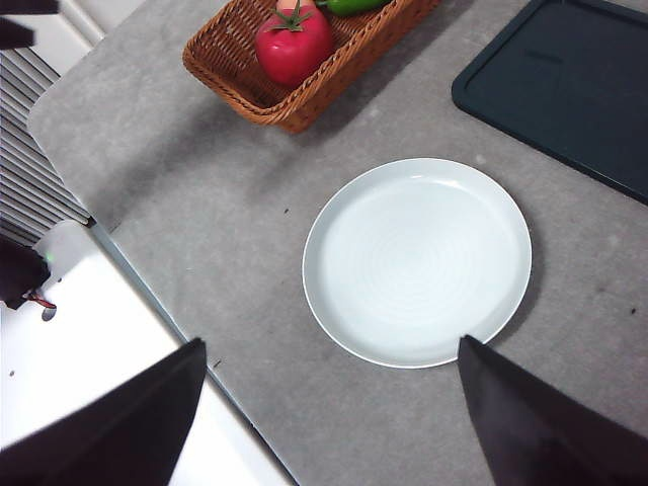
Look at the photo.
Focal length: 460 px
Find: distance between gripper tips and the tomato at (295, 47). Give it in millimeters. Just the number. 415
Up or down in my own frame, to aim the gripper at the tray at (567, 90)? up
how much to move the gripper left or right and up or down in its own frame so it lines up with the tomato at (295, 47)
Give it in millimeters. 38 to the left, then 88 up
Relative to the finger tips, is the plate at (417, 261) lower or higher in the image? higher
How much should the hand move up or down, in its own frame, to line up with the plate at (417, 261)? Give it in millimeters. 83 down
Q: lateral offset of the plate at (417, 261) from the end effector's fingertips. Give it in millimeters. 72 to the right
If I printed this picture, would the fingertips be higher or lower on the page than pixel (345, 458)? higher
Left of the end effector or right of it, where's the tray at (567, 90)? right
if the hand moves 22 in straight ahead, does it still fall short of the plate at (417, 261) no
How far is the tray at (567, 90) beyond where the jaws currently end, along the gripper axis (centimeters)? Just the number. 32.1
